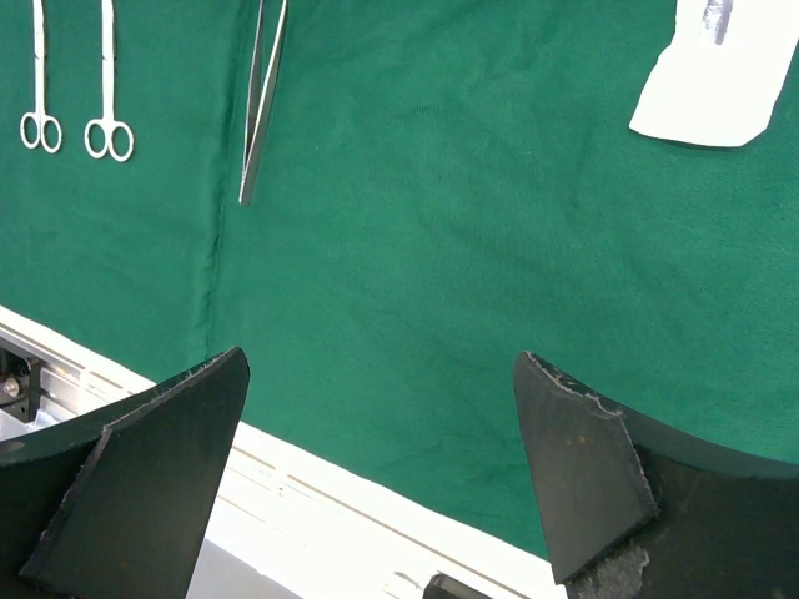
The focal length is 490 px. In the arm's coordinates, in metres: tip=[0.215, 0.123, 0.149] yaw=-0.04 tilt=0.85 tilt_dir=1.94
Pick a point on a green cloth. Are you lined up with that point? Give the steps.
Green cloth: pixel (462, 211)
Where the gripper would land if lowered vertically: (490, 309)
Offset right in the image ~ -0.016 m
Offset up in the image ~ 0.053 m
Image right, in the arm's axes = (cos(yaw), sin(yaw)) = (cos(-0.04), sin(-0.04)) = (0.999, -0.040)
Image up, in the arm's axes = (-sin(yaw), cos(yaw)) = (0.040, 0.999)
Move = offset right * image right + offset up * image up = -0.016 * (0.999, -0.040) + 0.053 * (0.040, 0.999) = (-0.014, 0.054) m
Goal = tip + move = (0.215, 0.123) + (-0.014, 0.054) = (0.201, 0.177) m
Distance to move = sqrt((-0.014)**2 + 0.054**2) = 0.056 m
Lined up (within 0.02 m)? 0.056 >= 0.02, so no
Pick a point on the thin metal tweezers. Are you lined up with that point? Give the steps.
Thin metal tweezers: pixel (259, 94)
Where the gripper would land if lowered vertically: (490, 309)
Offset right in the image ~ -0.151 m
Offset up in the image ~ 0.131 m
Image right, in the arm's axes = (cos(yaw), sin(yaw)) = (cos(-0.04), sin(-0.04)) = (0.999, -0.040)
Image up, in the arm's axes = (-sin(yaw), cos(yaw)) = (0.040, 0.999)
Move = offset right * image right + offset up * image up = -0.151 * (0.999, -0.040) + 0.131 * (0.040, 0.999) = (-0.146, 0.137) m
Goal = tip + move = (0.215, 0.123) + (-0.146, 0.137) = (0.069, 0.260) m
Distance to move = sqrt((-0.146)**2 + 0.137**2) = 0.200 m
Lined up (within 0.02 m)? 0.200 >= 0.02, so no
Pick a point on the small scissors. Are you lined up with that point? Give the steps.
Small scissors: pixel (106, 124)
Where the gripper would land if lowered vertically: (490, 309)
Offset right in the image ~ -0.299 m
Offset up in the image ~ 0.126 m
Image right, in the arm's axes = (cos(yaw), sin(yaw)) = (cos(-0.04), sin(-0.04)) = (0.999, -0.040)
Image up, in the arm's axes = (-sin(yaw), cos(yaw)) = (0.040, 0.999)
Move = offset right * image right + offset up * image up = -0.299 * (0.999, -0.040) + 0.126 * (0.040, 0.999) = (-0.294, 0.138) m
Goal = tip + move = (0.215, 0.123) + (-0.294, 0.138) = (-0.079, 0.261) m
Distance to move = sqrt((-0.294)**2 + 0.138**2) = 0.325 m
Lined up (within 0.02 m)? 0.325 >= 0.02, so no
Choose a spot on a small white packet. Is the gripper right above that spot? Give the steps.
Small white packet: pixel (714, 84)
Where the gripper would land if lowered vertically: (490, 309)
Offset right in the image ~ 0.099 m
Offset up in the image ~ 0.106 m
Image right, in the arm's axes = (cos(yaw), sin(yaw)) = (cos(-0.04), sin(-0.04)) = (0.999, -0.040)
Image up, in the arm's axes = (-sin(yaw), cos(yaw)) = (0.040, 0.999)
Move = offset right * image right + offset up * image up = 0.099 * (0.999, -0.040) + 0.106 * (0.040, 0.999) = (0.103, 0.102) m
Goal = tip + move = (0.215, 0.123) + (0.103, 0.102) = (0.318, 0.225) m
Distance to move = sqrt(0.103**2 + 0.102**2) = 0.145 m
Lined up (within 0.02 m)? 0.145 >= 0.02, so no
